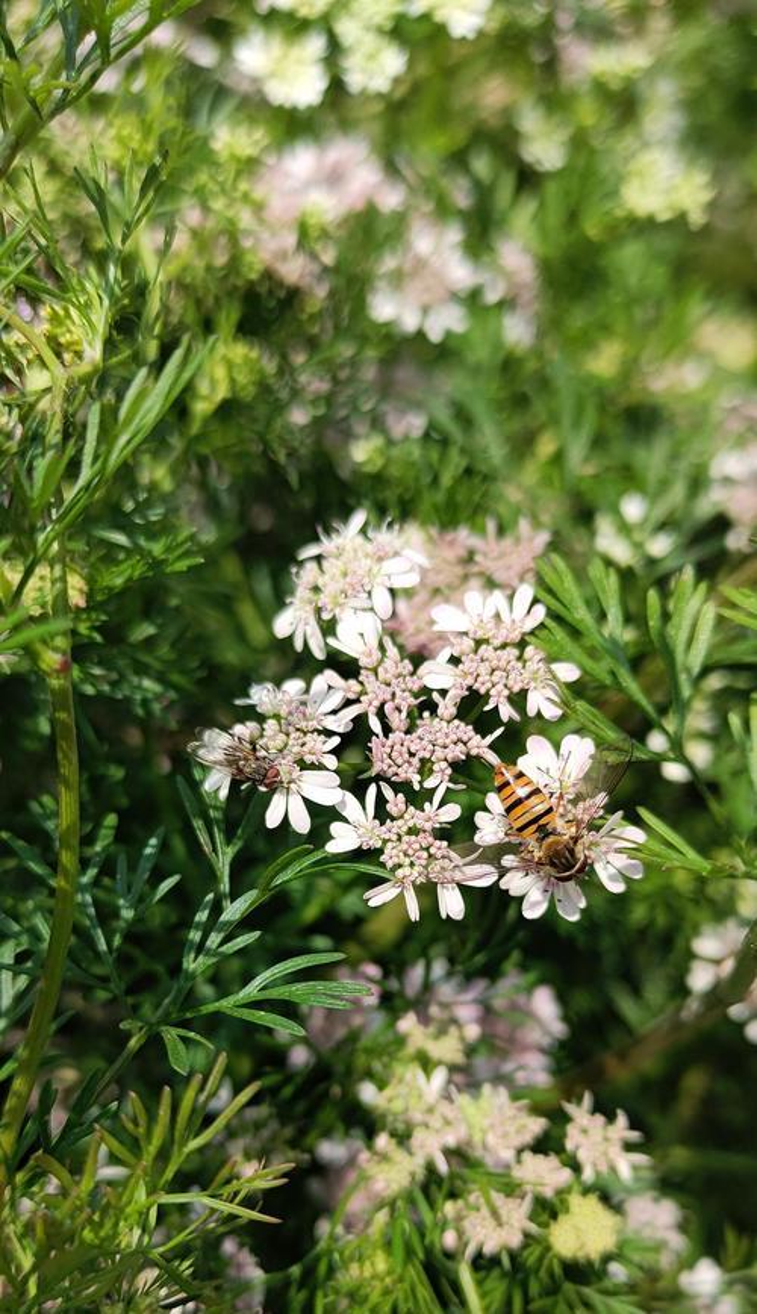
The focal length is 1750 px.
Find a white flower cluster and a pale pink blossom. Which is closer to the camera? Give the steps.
White flower cluster: at (424, 731), depth ≈ 13.9 cm
Pale pink blossom: at (326, 182), depth ≈ 20.5 cm
Depths: 13.9 < 20.5
Closer to the camera: white flower cluster
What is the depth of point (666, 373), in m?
0.23
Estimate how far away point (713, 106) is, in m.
0.26
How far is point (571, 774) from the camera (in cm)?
13.7
